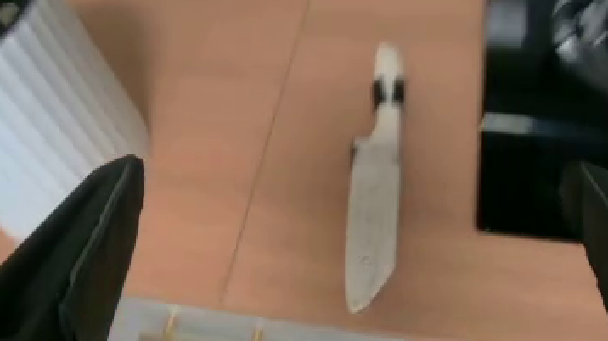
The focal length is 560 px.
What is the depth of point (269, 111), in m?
0.508
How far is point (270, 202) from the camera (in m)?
0.461
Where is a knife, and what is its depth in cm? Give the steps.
Location: (376, 148)
Edges: (353, 177), (400, 179)
Span in the image = √((400 - 353)² + (179 - 177)²) = 47 px
Actual span ≈ 3.9 cm
Distance from the camera = focal length · actual span / span in the image = 560 · 3.9 / 47 = 46.5 cm
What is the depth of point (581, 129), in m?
0.468
